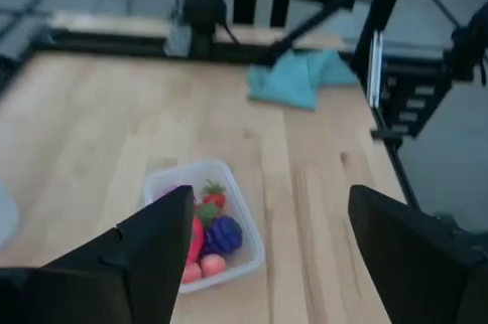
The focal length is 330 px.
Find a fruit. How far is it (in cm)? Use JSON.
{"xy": [223, 237], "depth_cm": 41.1}
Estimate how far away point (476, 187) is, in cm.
152.5
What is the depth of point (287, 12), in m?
0.97
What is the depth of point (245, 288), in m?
0.41
